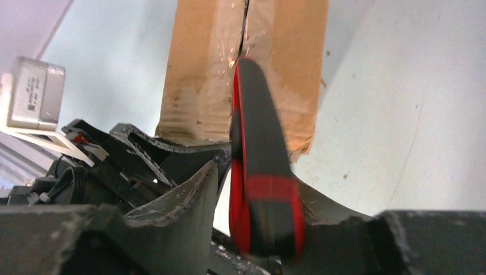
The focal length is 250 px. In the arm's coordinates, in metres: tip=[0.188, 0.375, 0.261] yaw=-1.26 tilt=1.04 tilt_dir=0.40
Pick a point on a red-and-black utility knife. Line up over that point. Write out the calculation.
Red-and-black utility knife: pixel (265, 203)
Where the gripper would land: (270, 171)
Error right in the picture ≈ 0.018 m (measured parallel to the ground, though from here the point appears left of the landing spot)
Error up in the picture ≈ -0.014 m
Picture right, in the arm's axes = (cos(yaw), sin(yaw)) = (cos(-1.26), sin(-1.26)) = (0.306, -0.952)
Picture up, in the arm's axes = (-sin(yaw), cos(yaw)) = (0.952, 0.306)
Move = error right × picture right + error up × picture up = 0.018 × (0.306, -0.952) + (-0.014) × (0.952, 0.306) = (-0.008, -0.021) m
Goal = tip + move = (0.188, 0.375) + (-0.008, -0.021) = (0.180, 0.354) m
Length of the move = √((-0.008)² + (-0.021)²) = 0.022 m
Lined up before the move (within 0.02 m)? 0.022 ≥ 0.02, so no
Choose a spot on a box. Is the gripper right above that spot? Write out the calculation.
Box: pixel (281, 26)
Where the gripper would land: (270, 171)
Error right in the picture ≈ 0.025 m
Error up in the picture ≈ 0.116 m
Picture right, in the arm's axes = (cos(yaw), sin(yaw)) = (cos(-1.26), sin(-1.26)) = (0.306, -0.952)
Picture up, in the arm's axes = (-sin(yaw), cos(yaw)) = (0.952, 0.306)
Move = error right × picture right + error up × picture up = 0.025 × (0.306, -0.952) + 0.116 × (0.952, 0.306) = (0.118, 0.012) m
Goal = tip + move = (0.188, 0.375) + (0.118, 0.012) = (0.306, 0.387) m
Length of the move = √(0.118² + 0.012²) = 0.119 m
Lined up (within 0.02 m)? 0.119 ≥ 0.02, so no
